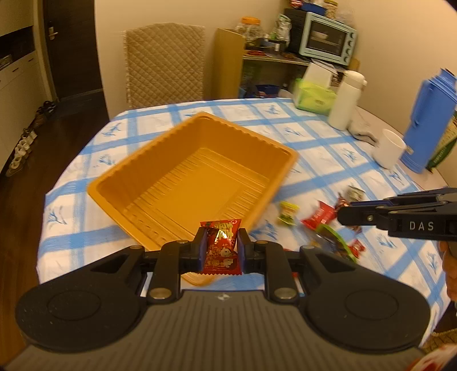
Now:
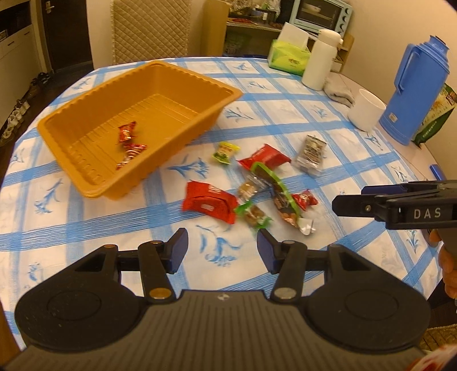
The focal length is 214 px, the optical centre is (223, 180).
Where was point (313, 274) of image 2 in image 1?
hidden
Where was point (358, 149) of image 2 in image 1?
[386, 188]
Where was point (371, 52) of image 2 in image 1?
[377, 75]
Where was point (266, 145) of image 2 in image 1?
[320, 202]
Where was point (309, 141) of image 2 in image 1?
[351, 193]
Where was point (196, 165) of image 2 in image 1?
[265, 228]
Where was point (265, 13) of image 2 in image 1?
[277, 44]
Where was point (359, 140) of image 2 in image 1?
[384, 179]
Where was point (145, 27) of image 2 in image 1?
[159, 61]
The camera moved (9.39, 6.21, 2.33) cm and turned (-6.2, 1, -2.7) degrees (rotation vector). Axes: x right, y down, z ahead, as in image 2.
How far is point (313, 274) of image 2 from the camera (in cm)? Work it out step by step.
In image 1: hidden, so can't triangulate
Estimated depth: about 22.1 cm
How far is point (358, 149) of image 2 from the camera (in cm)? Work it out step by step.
In image 1: (386, 188)
Lens distortion: too large to triangulate
Estimated depth: about 39.0 cm
